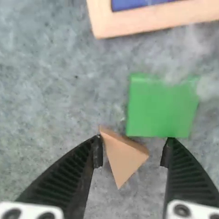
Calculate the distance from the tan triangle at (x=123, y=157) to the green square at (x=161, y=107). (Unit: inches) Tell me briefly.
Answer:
It comes to 1.5 inches.
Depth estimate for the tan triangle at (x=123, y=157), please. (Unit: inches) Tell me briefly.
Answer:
Close to 4.8 inches.
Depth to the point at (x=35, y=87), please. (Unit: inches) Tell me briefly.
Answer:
I'd say 4.5 inches.
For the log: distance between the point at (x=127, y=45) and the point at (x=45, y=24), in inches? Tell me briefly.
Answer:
Somewhere around 1.6 inches.
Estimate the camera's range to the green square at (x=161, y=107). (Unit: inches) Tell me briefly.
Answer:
The depth is 4.2 inches.
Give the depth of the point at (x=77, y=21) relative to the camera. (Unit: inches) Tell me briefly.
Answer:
It's about 3.9 inches away.
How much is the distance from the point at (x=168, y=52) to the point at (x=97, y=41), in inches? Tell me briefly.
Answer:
My estimate is 1.4 inches.
